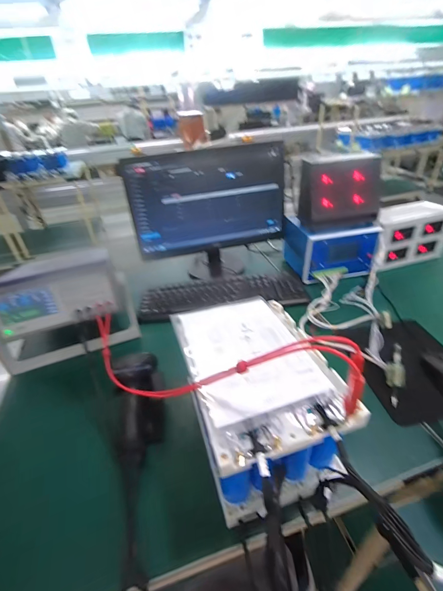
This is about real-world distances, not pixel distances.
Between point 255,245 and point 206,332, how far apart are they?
644 mm

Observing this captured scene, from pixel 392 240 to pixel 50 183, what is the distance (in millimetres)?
2280

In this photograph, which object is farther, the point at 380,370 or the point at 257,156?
the point at 257,156

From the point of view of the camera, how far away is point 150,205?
0.77m

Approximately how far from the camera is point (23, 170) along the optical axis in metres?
2.23

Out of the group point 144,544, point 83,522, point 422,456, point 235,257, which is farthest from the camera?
point 235,257

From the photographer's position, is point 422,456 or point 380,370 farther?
point 380,370

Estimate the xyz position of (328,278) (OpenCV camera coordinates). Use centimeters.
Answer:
(28.8, -4.6, 78.6)

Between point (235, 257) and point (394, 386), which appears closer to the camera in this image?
point (394, 386)

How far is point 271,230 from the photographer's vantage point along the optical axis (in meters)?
0.88

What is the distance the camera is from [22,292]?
0.56 meters

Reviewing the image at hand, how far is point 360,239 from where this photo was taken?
78.1 cm

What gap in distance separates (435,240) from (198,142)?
2.24 metres

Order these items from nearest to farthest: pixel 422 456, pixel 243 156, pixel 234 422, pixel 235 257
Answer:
pixel 234 422 < pixel 422 456 < pixel 243 156 < pixel 235 257

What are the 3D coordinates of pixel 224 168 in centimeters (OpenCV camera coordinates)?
(0.9, -33.8, 77.5)

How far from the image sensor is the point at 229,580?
0.45m

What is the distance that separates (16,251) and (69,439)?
222.5 centimetres

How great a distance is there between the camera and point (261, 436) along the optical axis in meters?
0.32

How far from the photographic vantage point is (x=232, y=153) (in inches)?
30.02

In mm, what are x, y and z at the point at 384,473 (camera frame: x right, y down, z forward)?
(241, 264, 432)

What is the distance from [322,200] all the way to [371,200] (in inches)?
5.33

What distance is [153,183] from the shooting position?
0.75 m

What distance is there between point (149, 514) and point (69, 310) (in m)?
0.39
